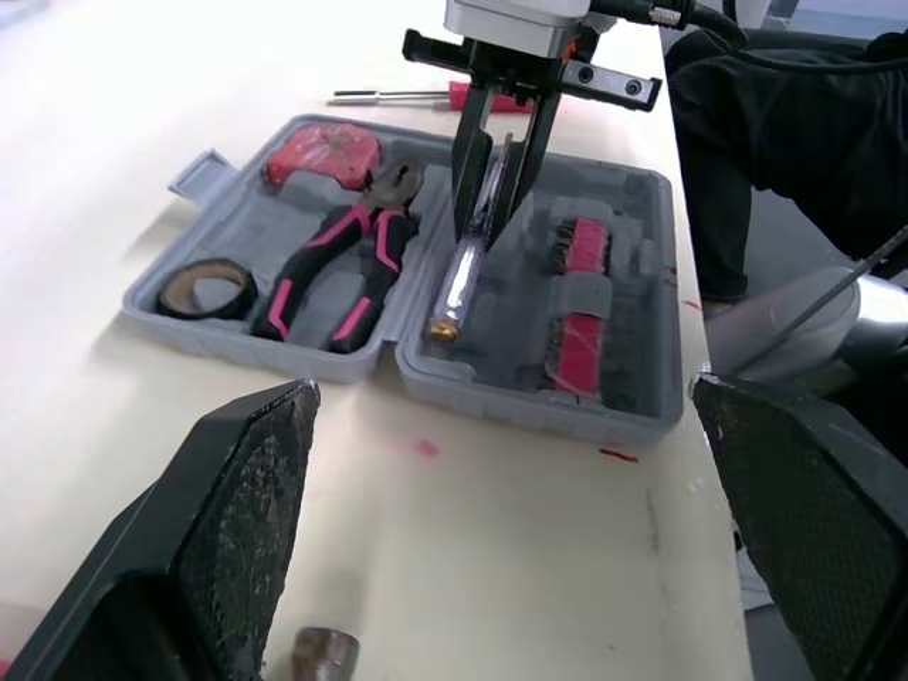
(1) Printing this photo line by line beginning at the top, would the screwdriver located at column 351, row 95 start printing earlier than the black tape roll located at column 175, row 294? Answer in JSON.
Solution: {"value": "yes"}
(2) If the arm picks up objects in order from the right of the image to the left, which does it grab first, the black tape roll located at column 175, row 294 or the screwdriver located at column 351, row 95? Answer in JSON.
Solution: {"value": "the screwdriver"}
(3) If the camera were pointing due south, would the black tape roll located at column 175, row 294 be east or west of the screwdriver located at column 351, row 95? Answer in JSON.
Solution: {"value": "east"}
(4) Is there more horizontal room between the tool case located at column 253, row 223 and the left edge of the photo than between it and the right edge? Answer in JSON.
Solution: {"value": "no"}
(5) To slide the tool case located at column 253, row 223 toward the centre of the photo, which side of it should I push, right or left? Answer in JSON.
Solution: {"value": "left"}
